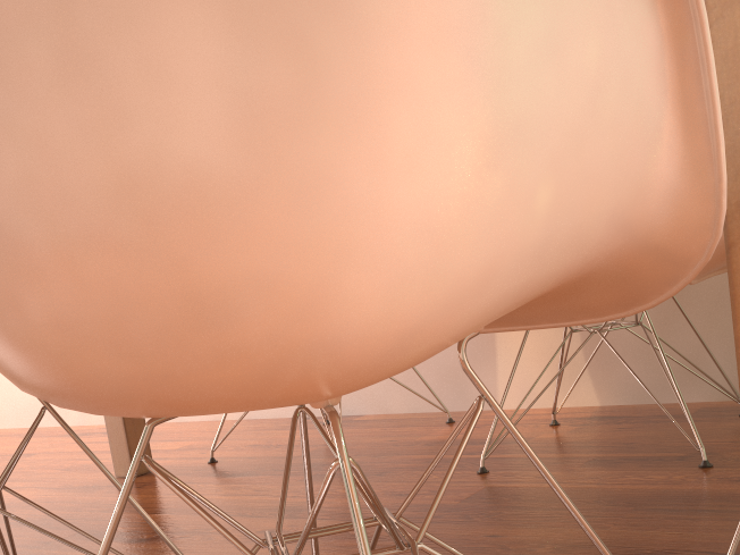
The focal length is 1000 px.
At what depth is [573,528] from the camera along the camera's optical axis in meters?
1.65

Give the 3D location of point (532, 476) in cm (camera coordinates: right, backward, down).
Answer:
(34, -206, 42)

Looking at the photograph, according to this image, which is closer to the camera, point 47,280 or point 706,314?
point 47,280

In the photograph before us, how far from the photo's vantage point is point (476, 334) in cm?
85

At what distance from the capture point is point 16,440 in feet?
12.7

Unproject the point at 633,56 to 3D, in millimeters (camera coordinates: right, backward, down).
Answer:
(188, -727, -156)

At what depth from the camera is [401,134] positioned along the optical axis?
1.86 feet

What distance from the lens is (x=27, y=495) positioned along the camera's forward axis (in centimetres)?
271

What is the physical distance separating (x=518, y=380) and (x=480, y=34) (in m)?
2.38

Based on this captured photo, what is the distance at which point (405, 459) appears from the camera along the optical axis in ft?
7.98

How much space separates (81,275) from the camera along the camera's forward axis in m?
0.59

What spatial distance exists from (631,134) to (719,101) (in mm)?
78

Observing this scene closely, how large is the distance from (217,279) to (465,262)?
154mm

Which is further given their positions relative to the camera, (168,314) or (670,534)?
(670,534)

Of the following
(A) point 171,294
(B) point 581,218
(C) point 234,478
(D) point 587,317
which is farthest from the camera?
(C) point 234,478

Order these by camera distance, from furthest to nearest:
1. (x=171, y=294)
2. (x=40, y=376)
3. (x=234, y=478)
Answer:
(x=234, y=478)
(x=40, y=376)
(x=171, y=294)

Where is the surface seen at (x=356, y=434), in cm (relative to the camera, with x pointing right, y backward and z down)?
(-4, -289, 46)

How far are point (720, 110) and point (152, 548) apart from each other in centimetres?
151

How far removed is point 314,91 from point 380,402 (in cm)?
268

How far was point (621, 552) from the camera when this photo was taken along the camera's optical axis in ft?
4.88

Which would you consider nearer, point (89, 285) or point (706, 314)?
point (89, 285)

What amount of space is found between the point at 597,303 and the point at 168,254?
0.46 metres

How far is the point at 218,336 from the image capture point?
1.93 feet
